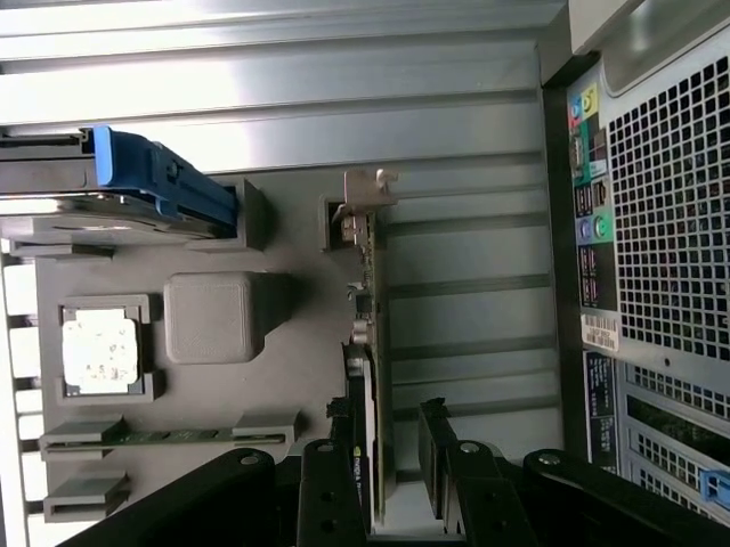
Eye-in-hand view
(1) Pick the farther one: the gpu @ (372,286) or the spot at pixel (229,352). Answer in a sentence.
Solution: Between the spot at pixel (229,352) and the gpu @ (372,286), the one that lies farther from the camera is the gpu @ (372,286).
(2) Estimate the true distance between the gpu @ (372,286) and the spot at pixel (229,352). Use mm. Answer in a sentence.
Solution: Measured point to point, the gpu @ (372,286) and the spot at pixel (229,352) are 81 mm apart.
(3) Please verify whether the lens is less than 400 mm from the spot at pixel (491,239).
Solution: Yes.
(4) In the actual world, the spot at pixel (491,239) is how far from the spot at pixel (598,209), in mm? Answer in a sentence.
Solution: The estimated distance from the spot at pixel (598,209) to the spot at pixel (491,239) is 64 mm.
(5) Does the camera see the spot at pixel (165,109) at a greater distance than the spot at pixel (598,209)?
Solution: Yes.
